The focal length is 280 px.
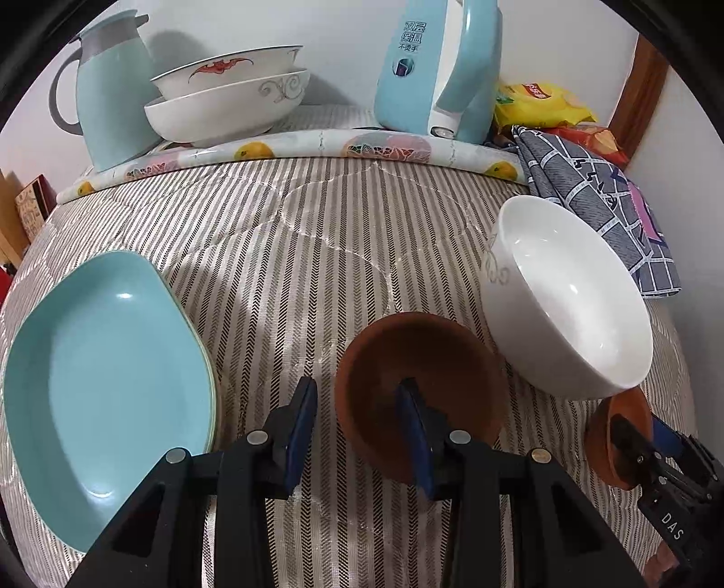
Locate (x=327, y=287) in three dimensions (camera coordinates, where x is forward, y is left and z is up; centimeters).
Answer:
(15.7, 1.7, 1.5)

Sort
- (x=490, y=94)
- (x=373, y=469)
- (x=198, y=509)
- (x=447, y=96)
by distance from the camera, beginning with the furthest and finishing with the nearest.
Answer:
(x=490, y=94) > (x=447, y=96) > (x=373, y=469) > (x=198, y=509)

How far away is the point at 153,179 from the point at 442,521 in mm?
368

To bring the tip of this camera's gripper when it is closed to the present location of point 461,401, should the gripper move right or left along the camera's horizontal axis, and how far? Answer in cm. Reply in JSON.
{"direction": "right", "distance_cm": 4.8}

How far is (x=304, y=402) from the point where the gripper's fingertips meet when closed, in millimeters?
37

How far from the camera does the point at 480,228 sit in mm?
199

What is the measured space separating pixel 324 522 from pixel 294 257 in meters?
0.146

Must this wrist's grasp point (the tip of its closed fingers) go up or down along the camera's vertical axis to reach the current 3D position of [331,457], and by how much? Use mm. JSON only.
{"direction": "down", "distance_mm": 29}

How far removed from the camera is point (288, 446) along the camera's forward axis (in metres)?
0.074

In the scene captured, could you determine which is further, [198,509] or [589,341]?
[589,341]

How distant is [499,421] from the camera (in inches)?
3.93

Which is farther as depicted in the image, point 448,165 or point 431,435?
point 448,165

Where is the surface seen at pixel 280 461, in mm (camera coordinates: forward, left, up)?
(69, 22, -41)

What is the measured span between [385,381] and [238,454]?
0.073 metres

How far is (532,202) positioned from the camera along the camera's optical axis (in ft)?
0.432

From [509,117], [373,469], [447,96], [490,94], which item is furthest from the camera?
[509,117]

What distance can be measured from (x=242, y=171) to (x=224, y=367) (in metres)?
0.183

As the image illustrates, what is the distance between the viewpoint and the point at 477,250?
0.605ft

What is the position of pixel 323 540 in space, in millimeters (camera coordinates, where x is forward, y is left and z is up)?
(91, 15, -99)

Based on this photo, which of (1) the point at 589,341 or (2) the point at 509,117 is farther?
(2) the point at 509,117

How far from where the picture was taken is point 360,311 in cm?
15.1

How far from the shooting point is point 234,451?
2.69 inches

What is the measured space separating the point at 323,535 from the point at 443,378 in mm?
92

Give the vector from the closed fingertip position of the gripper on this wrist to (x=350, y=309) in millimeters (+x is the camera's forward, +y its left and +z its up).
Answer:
(21, 3, 38)

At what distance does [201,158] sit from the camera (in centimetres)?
20.5

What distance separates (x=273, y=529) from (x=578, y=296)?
0.218 meters

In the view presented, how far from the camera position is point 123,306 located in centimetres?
11.7
